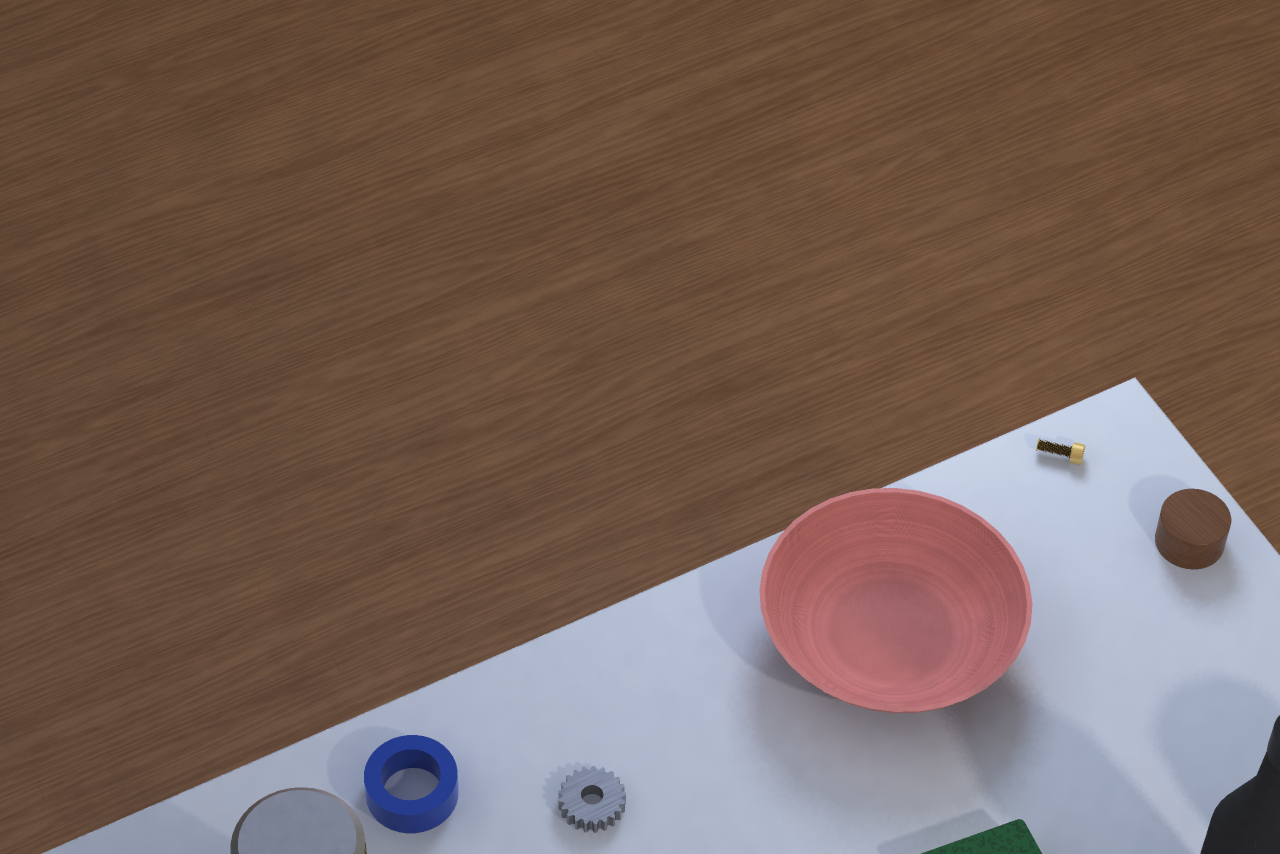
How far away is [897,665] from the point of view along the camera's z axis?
1.740m

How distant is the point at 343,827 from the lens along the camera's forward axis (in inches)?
60.44

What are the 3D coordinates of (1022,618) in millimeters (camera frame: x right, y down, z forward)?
(211, 106, 1724)

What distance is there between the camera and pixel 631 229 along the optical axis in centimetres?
275.6

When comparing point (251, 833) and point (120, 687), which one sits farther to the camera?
point (120, 687)

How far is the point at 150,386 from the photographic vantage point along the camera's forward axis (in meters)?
2.640

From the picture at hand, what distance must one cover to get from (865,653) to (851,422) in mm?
892

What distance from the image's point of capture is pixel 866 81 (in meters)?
2.872

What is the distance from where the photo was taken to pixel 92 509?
8.398 feet

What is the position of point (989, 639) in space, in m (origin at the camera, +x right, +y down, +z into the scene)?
(0.195, 0.118, 1.740)

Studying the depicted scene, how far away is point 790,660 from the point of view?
66.99 inches

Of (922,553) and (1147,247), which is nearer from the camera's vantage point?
(922,553)

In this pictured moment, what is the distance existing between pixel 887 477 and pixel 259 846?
1.144 meters

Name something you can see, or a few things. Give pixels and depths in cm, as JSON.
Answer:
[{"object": "cylinder", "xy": [1192, 528], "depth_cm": 177.6}]

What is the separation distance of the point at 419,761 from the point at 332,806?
15.5 centimetres

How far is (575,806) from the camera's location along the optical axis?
5.496 feet

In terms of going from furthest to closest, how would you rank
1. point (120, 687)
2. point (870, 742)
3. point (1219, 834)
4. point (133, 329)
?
point (133, 329)
point (120, 687)
point (870, 742)
point (1219, 834)

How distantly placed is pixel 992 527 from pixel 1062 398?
2.966 ft
